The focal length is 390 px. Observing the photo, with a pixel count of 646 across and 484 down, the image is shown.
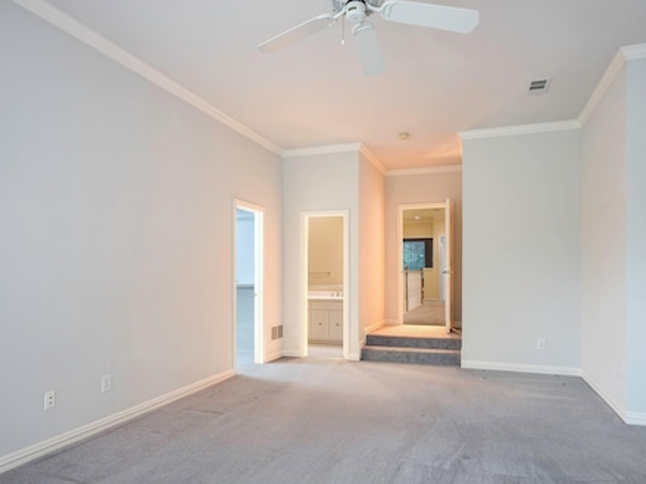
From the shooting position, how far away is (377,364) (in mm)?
5077

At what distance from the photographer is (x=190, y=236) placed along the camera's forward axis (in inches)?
158

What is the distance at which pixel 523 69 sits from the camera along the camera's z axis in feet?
11.3

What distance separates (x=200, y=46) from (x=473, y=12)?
7.01 feet

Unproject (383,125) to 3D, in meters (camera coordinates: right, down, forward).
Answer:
(0.74, -1.37, 4.78)

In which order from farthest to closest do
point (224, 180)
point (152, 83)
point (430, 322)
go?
point (430, 322) → point (224, 180) → point (152, 83)

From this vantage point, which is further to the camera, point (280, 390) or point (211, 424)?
point (280, 390)

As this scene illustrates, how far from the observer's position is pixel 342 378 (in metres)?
4.39

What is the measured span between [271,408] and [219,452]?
890 mm

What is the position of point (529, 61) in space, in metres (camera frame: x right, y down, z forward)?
(1.74, -1.51, 3.32)

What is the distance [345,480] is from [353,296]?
10.6 ft

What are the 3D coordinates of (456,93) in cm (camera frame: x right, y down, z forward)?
(133, -145, 392)

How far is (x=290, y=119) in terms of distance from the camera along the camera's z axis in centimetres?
467

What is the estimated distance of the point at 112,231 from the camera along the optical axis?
3188 millimetres

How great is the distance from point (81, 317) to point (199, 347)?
1356 millimetres

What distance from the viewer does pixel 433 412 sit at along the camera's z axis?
327 cm

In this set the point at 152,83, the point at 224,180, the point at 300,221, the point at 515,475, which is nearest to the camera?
the point at 515,475

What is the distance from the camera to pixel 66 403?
9.06 feet

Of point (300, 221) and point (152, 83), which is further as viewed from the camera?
point (300, 221)

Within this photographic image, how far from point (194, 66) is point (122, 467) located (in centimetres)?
310

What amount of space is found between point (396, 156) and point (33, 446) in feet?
17.4

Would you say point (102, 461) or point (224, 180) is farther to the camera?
point (224, 180)

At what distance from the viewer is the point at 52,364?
2684 millimetres
